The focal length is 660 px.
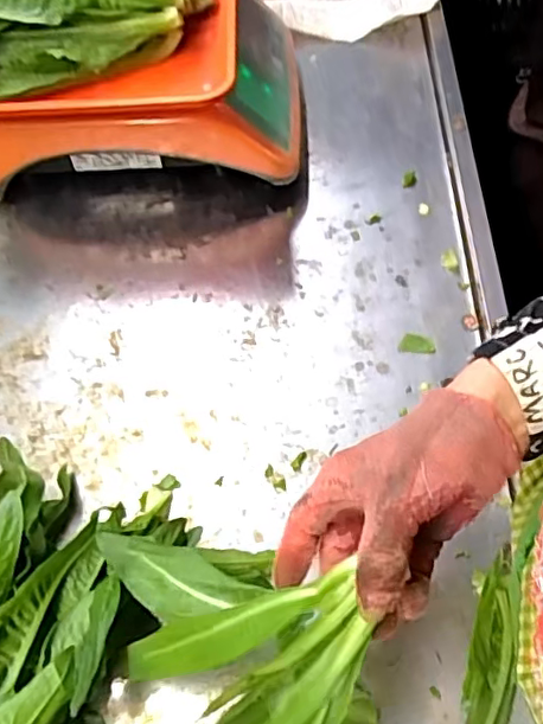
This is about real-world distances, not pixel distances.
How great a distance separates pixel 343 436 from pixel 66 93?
336 millimetres

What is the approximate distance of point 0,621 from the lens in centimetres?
38.1

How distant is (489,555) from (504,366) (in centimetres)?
17.1

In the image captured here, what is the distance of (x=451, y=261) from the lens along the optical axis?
23.01 inches

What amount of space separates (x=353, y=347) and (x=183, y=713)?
11.79 inches

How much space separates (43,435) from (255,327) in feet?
0.612

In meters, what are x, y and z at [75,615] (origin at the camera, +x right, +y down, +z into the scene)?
(-0.119, 0.157, 0.405)

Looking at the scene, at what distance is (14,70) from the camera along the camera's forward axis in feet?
1.767

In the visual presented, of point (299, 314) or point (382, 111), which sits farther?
point (382, 111)

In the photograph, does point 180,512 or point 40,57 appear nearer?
point 180,512

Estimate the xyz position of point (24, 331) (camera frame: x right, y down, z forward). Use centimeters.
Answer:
(-20.1, -2.2, 57.8)

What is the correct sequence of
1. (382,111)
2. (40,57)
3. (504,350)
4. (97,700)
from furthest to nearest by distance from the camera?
(382,111) > (40,57) > (97,700) > (504,350)

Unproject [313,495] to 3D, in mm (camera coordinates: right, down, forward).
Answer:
(24, 75, 357)

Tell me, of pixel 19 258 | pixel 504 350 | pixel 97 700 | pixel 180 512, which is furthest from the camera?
pixel 19 258

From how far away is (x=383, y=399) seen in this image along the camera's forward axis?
515 mm

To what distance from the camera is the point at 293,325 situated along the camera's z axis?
56.4 cm

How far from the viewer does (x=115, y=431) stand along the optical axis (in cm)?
51.7

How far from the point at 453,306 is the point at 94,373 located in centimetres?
30.4

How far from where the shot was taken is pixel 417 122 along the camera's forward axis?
2.281 ft

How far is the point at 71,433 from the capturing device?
519 mm

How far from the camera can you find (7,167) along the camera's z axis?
24.35 inches

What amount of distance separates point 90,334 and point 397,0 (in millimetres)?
521

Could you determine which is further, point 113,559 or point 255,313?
point 255,313
